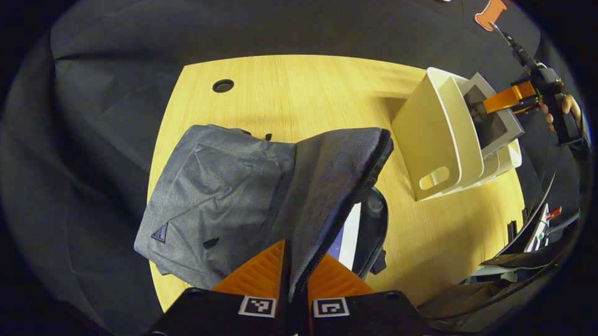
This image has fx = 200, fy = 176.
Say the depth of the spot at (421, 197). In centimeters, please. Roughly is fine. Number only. 36
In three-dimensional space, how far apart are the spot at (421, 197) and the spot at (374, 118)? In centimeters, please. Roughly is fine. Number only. 24
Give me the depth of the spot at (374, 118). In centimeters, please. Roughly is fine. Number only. 45
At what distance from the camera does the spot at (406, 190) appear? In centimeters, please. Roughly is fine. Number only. 38
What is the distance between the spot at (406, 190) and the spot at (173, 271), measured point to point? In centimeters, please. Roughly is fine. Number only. 47
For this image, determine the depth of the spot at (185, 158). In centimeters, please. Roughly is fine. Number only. 33
